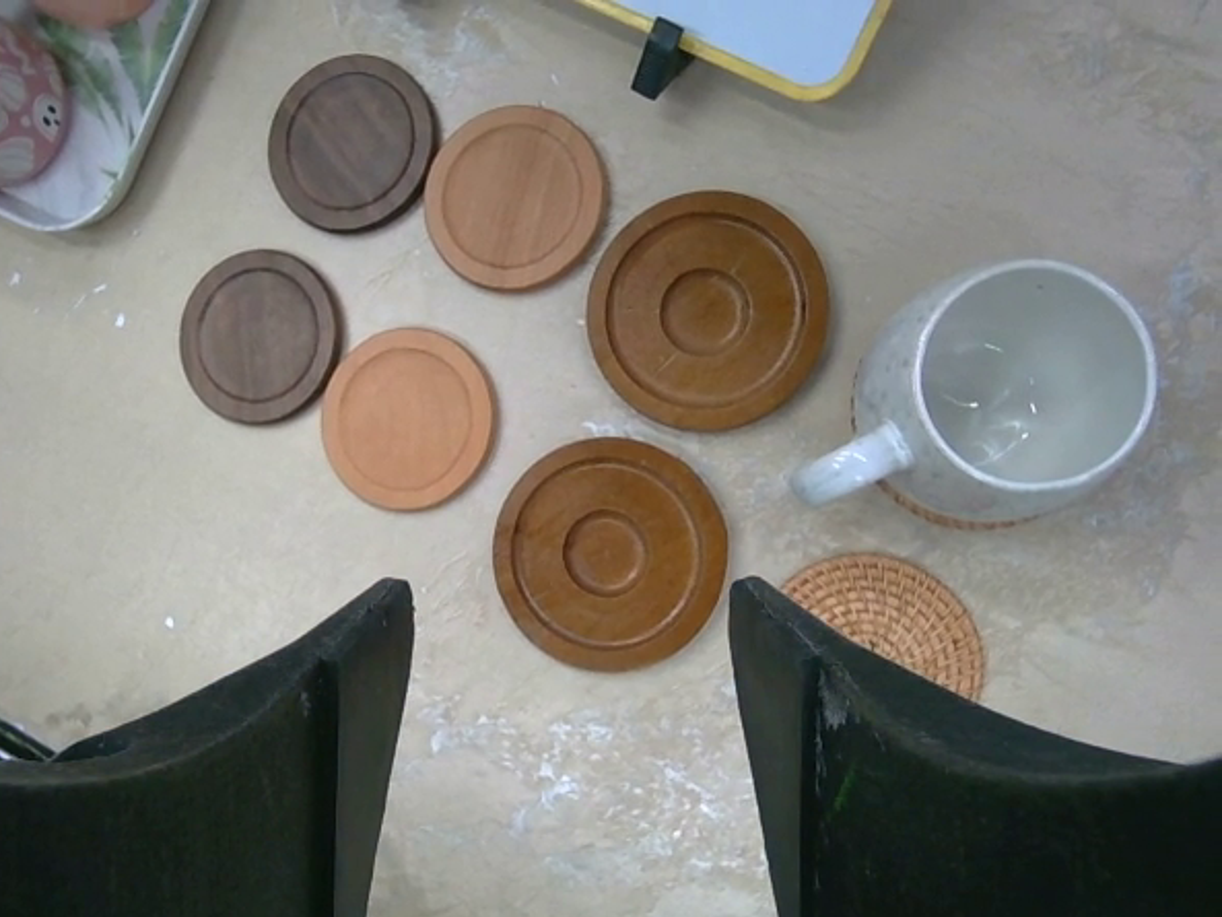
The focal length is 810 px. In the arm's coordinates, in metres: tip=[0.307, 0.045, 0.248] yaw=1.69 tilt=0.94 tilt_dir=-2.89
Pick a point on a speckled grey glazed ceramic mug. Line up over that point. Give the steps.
Speckled grey glazed ceramic mug: at (1008, 390)
Going straight down, the gripper lands at: (664, 554)
Error right in the picture ≈ 0.149 m
Error up in the picture ≈ 0.070 m
Picture right, in the arm's axes = (cos(yaw), sin(yaw)) = (cos(1.69), sin(1.69)) = (-0.119, 0.993)
Picture up, in the arm's axes = (-sin(yaw), cos(yaw)) = (-0.993, -0.119)
Move = error right × picture right + error up × picture up = 0.149 × (-0.119, 0.993) + 0.070 × (-0.993, -0.119) = (-0.087, 0.140) m
Target = tip + move = (0.307, 0.045) + (-0.087, 0.140) = (0.220, 0.185) m
Distance to move = √((-0.087)² + 0.140²) = 0.165 m
Lined up before moving (within 0.02 m)? 0.165 ≥ 0.02, so no
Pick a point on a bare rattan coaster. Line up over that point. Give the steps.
Bare rattan coaster: at (889, 606)
Going straight down, the gripper lands at: (664, 554)
Error right in the picture ≈ 0.100 m
Error up in the picture ≈ -0.024 m
Picture right, in the arm's axes = (cos(yaw), sin(yaw)) = (cos(1.69), sin(1.69)) = (-0.119, 0.993)
Picture up, in the arm's axes = (-sin(yaw), cos(yaw)) = (-0.993, -0.119)
Move = error right × picture right + error up × picture up = 0.100 × (-0.119, 0.993) + (-0.024) × (-0.993, -0.119) = (0.012, 0.102) m
Target = tip + move = (0.307, 0.045) + (0.012, 0.102) = (0.319, 0.147) m
Distance to move = √(0.012² + 0.102²) = 0.103 m
Lined up before moving (within 0.02 m)? 0.103 ≥ 0.02, so no
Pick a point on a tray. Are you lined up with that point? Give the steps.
Tray: at (120, 71)
Going straight down, the gripper lands at: (664, 554)
Error right in the picture ≈ -0.286 m
Error up in the picture ≈ 0.258 m
Picture right, in the arm's axes = (cos(yaw), sin(yaw)) = (cos(1.69), sin(1.69)) = (-0.119, 0.993)
Picture up, in the arm's axes = (-sin(yaw), cos(yaw)) = (-0.993, -0.119)
Move = error right × picture right + error up × picture up = -0.286 × (-0.119, 0.993) + 0.258 × (-0.993, -0.119) = (-0.222, -0.315) m
Target = tip + move = (0.307, 0.045) + (-0.222, -0.315) = (0.085, -0.270) m
Distance to move = √((-0.222)² + (-0.315)²) = 0.385 m
Lined up (within 0.02 m)? 0.385 ≥ 0.02, so no
